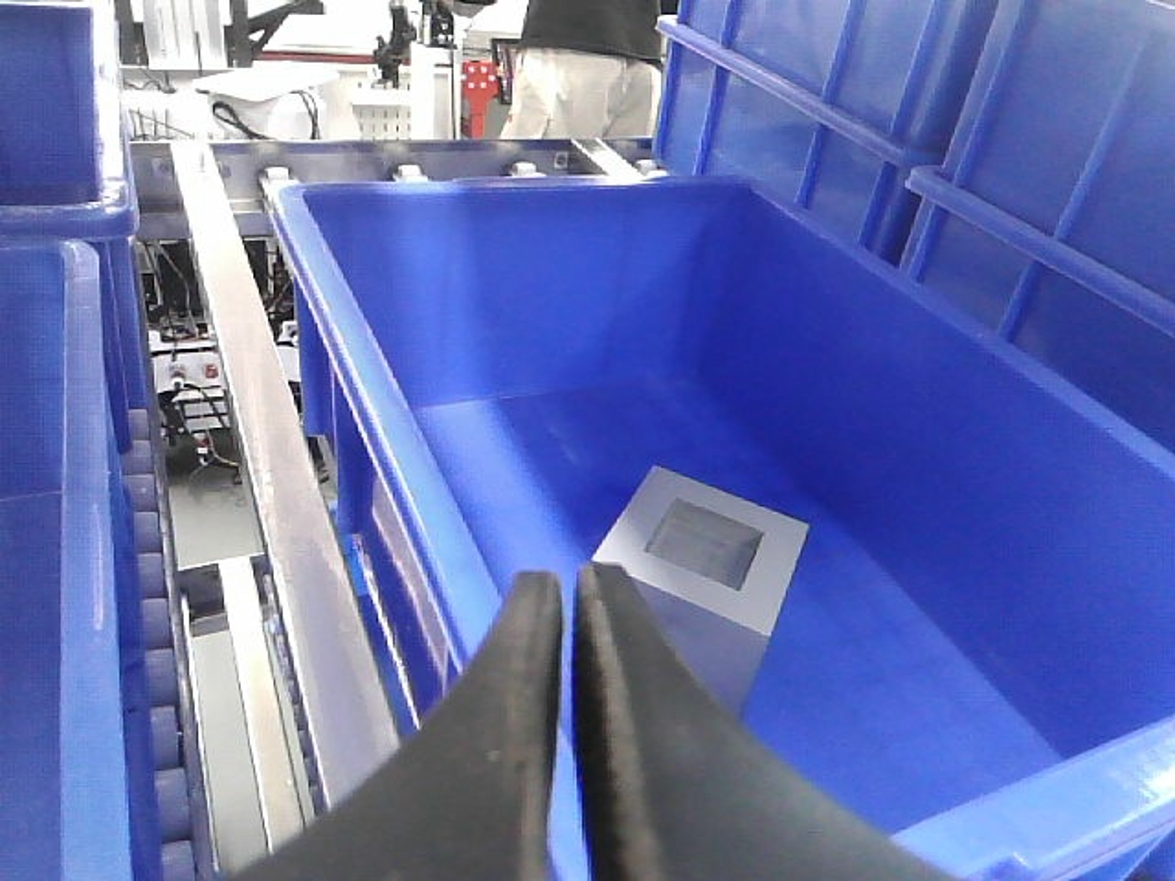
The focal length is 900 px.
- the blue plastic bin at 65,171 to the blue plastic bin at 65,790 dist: 74.7 centimetres.
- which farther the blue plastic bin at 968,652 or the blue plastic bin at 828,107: The blue plastic bin at 828,107.
